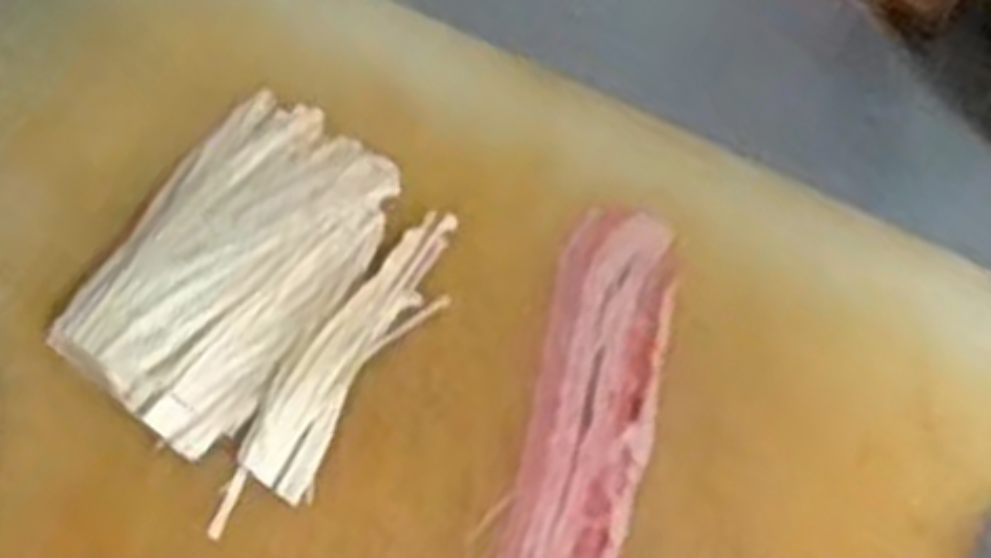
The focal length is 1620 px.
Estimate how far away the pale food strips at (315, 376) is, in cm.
58.8
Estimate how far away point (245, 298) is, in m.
0.573
